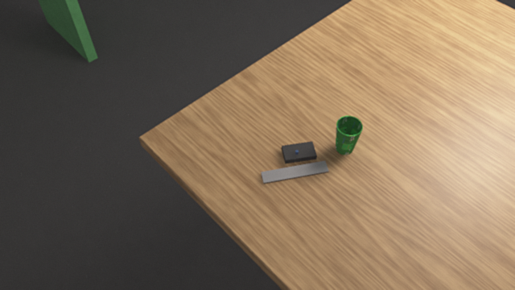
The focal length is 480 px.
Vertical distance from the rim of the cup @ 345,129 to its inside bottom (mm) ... 61
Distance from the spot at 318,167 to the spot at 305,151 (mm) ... 40
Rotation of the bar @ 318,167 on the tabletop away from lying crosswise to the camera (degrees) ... 12
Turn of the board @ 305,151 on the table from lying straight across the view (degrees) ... 10
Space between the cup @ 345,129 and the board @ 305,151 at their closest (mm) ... 41
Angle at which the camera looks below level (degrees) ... 53
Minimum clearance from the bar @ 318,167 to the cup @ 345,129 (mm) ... 35
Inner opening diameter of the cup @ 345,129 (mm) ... 45
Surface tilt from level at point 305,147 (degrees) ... 0
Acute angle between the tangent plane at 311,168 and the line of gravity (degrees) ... 90
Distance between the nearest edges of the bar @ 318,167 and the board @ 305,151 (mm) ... 10
